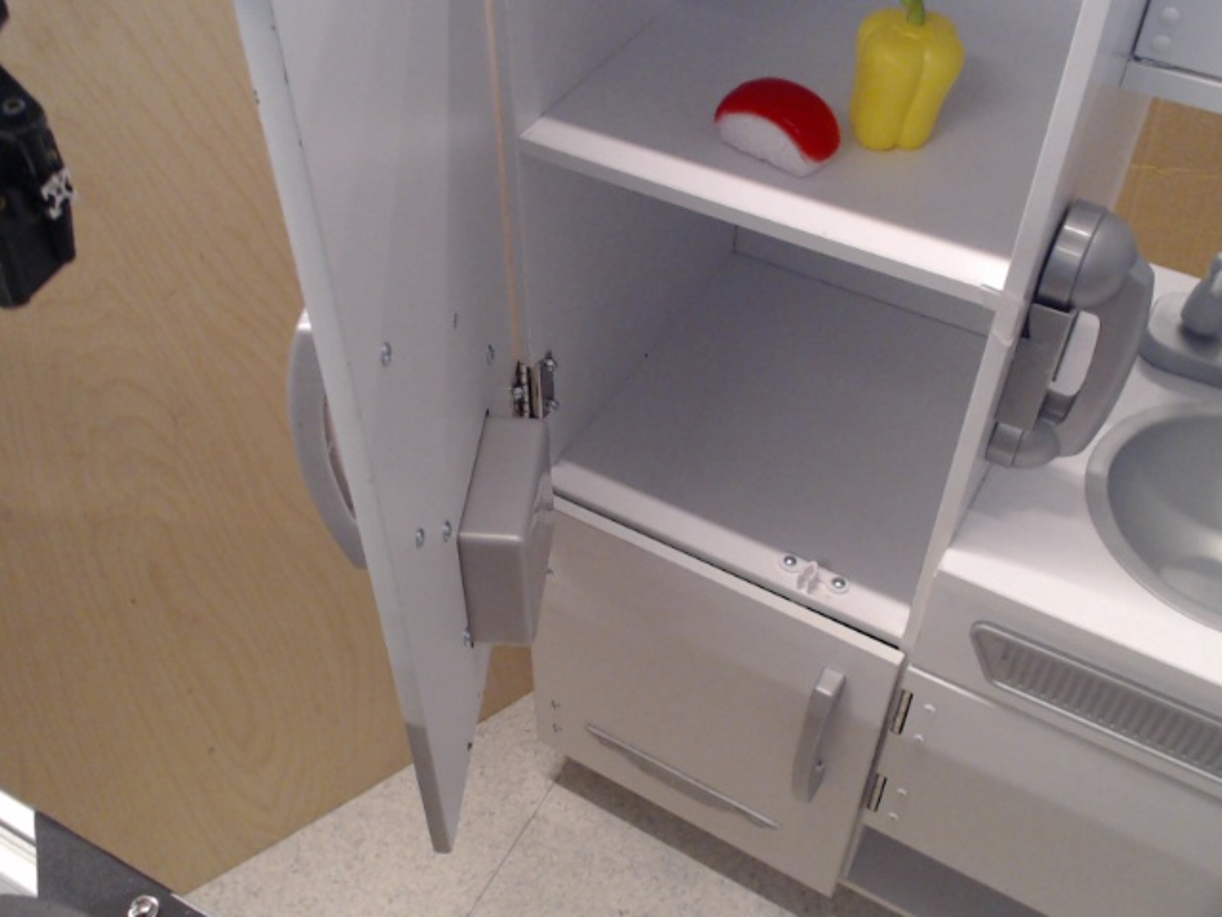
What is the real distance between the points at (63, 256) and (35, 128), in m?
0.064
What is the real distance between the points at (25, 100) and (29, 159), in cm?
1.5
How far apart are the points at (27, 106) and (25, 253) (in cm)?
5.4
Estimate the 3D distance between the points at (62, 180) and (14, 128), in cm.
2.3
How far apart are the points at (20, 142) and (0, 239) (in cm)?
3.0
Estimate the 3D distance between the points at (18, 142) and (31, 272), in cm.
5.2
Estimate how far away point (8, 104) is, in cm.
29.2
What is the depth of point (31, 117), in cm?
28.9
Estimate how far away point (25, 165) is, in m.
0.301
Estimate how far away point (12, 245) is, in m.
0.314
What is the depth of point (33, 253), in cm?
33.4
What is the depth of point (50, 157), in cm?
30.7
